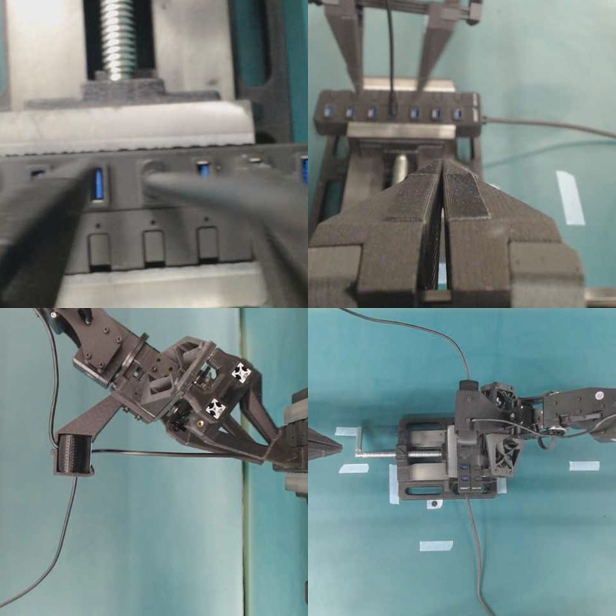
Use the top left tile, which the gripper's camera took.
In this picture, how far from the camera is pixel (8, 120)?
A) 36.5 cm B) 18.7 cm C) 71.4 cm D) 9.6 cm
B
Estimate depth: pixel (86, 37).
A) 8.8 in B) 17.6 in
A
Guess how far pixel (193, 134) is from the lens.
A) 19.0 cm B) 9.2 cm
A
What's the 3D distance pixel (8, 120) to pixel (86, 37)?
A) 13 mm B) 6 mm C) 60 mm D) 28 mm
C
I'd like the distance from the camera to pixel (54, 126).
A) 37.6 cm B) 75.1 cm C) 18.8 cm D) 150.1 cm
C
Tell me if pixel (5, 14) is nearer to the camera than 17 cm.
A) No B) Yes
A
